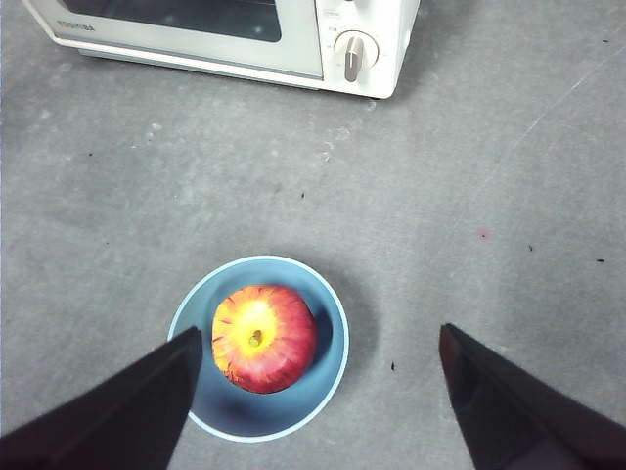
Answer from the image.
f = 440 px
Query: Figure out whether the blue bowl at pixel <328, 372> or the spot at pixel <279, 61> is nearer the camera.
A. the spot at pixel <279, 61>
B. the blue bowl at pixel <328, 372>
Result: B. the blue bowl at pixel <328, 372>
